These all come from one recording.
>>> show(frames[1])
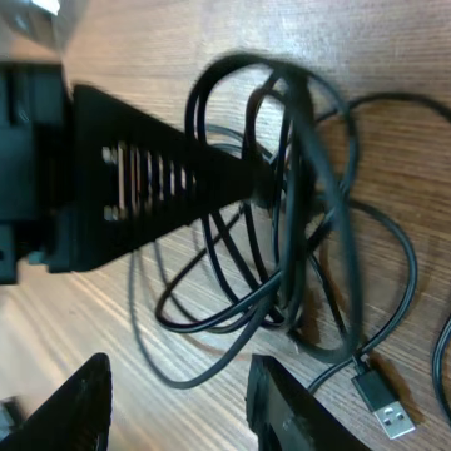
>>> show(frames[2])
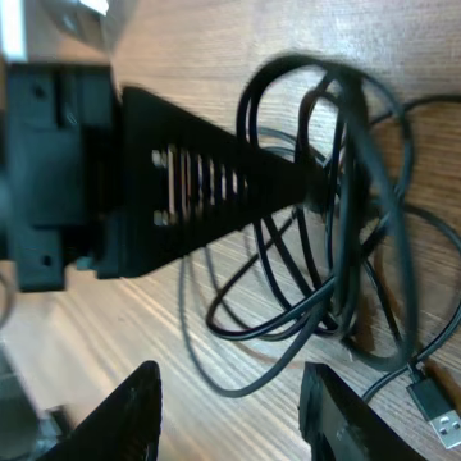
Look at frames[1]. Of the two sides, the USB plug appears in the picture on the right.
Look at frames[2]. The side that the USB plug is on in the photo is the right.
